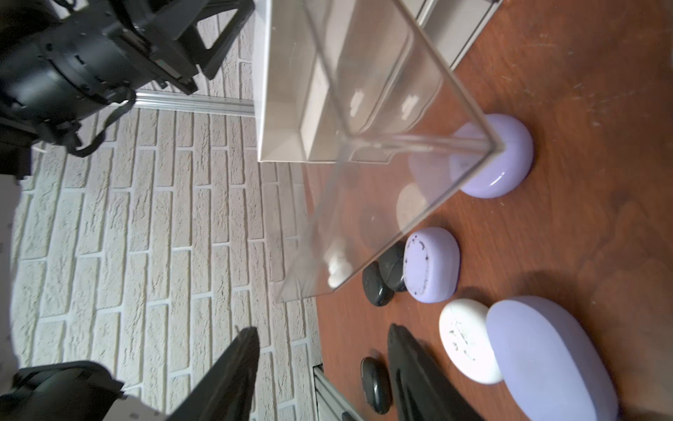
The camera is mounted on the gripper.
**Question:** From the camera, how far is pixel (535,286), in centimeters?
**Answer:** 13.6

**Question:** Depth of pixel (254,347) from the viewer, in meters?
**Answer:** 0.092

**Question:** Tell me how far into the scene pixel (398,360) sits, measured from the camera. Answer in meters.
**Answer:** 0.074

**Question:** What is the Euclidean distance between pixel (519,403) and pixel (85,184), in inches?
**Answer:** 32.9

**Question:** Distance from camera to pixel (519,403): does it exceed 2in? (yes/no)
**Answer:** yes

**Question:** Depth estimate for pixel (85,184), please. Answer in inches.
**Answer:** 22.7

